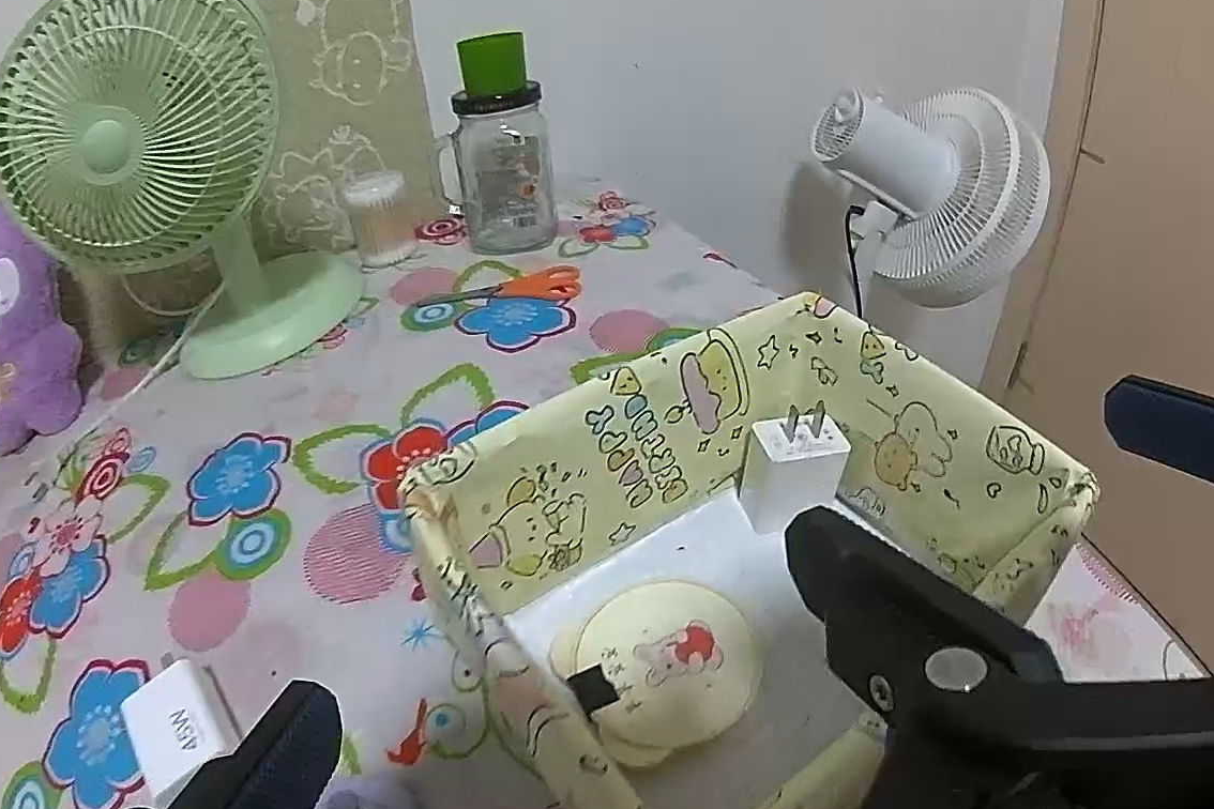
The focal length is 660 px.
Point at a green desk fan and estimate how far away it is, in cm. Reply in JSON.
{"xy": [142, 149], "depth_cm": 26.9}
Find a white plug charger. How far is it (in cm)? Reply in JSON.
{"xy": [793, 472], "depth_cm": 26.9}
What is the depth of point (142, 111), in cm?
25.3
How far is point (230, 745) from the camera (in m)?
0.23
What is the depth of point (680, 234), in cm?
53.2
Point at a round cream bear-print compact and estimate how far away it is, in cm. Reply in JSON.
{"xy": [661, 659], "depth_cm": 24.4}
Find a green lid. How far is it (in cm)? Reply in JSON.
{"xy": [494, 65], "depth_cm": 41.4}
